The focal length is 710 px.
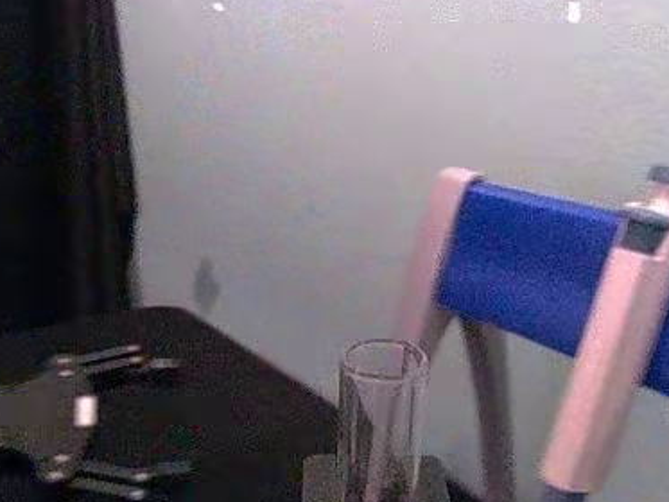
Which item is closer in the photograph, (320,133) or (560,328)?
(560,328)

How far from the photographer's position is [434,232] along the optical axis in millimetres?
384

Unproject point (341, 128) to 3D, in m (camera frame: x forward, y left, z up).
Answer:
(0.628, -0.007, 0.109)

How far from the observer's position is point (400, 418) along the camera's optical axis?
0.133m

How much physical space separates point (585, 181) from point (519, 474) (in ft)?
0.729

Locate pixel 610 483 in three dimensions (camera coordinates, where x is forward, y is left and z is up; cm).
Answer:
(45.9, -18.1, -15.3)

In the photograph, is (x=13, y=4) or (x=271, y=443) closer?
(x=271, y=443)

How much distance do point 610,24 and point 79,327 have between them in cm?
68.2

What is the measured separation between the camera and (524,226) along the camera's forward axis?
1.148 ft

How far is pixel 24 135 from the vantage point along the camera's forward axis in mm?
941

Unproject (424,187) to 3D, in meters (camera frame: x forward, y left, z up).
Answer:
(0.560, -0.071, 0.050)

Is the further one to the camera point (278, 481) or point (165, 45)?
point (165, 45)

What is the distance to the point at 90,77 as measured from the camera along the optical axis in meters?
0.945

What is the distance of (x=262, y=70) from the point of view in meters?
0.709

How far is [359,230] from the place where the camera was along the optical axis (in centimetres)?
63.1

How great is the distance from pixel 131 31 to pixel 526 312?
75.4 centimetres

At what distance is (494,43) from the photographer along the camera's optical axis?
48.4 centimetres

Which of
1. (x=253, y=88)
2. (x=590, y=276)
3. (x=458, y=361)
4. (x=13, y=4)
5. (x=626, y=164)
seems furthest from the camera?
(x=13, y=4)

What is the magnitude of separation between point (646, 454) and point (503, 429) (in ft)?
0.290

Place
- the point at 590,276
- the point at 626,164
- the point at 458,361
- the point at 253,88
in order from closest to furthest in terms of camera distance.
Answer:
the point at 590,276, the point at 626,164, the point at 458,361, the point at 253,88

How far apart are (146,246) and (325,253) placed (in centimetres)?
41.7

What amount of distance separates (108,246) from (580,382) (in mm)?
837

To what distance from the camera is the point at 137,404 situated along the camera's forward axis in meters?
0.679
